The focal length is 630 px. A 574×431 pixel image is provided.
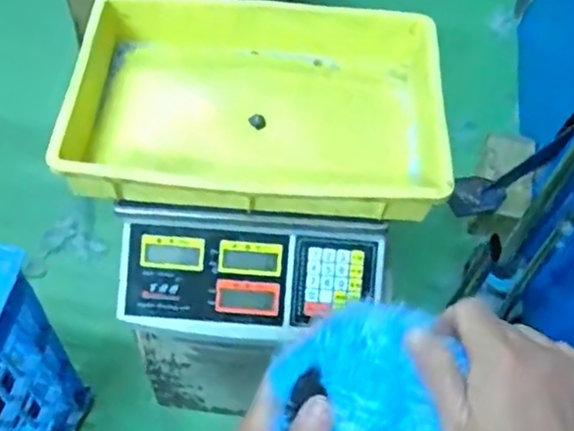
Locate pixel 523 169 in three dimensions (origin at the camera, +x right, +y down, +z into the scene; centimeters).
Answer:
(41.2, -7.9, 110.8)

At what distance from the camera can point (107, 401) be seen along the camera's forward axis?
1.043 meters

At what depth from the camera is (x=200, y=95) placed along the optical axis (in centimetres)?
65.7

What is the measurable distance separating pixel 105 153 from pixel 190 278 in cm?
15.0

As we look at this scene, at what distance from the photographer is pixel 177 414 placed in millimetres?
1018

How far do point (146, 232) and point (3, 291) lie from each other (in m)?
0.152

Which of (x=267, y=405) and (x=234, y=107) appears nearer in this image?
(x=267, y=405)

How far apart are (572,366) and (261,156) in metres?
0.377

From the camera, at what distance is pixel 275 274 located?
0.625 metres

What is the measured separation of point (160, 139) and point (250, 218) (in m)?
0.122

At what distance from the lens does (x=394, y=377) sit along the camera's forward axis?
0.359 metres

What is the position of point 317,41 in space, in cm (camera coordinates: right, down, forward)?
(3.4, -19.5, 71.2)

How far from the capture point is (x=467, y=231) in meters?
1.194

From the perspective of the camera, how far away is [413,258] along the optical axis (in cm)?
123.6

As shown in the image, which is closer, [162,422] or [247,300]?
[247,300]

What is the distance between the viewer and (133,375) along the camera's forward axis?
3.487 feet

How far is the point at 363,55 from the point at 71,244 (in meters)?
0.682

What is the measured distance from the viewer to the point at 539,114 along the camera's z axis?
52.22 inches

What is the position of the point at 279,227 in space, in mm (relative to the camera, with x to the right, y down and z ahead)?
(-7, 12, 623)

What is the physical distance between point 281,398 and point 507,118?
1138mm

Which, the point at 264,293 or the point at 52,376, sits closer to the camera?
the point at 264,293

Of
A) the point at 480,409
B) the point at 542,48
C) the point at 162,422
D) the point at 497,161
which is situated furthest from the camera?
the point at 542,48

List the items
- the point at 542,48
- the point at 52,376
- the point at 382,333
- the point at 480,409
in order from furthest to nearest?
the point at 542,48
the point at 52,376
the point at 382,333
the point at 480,409
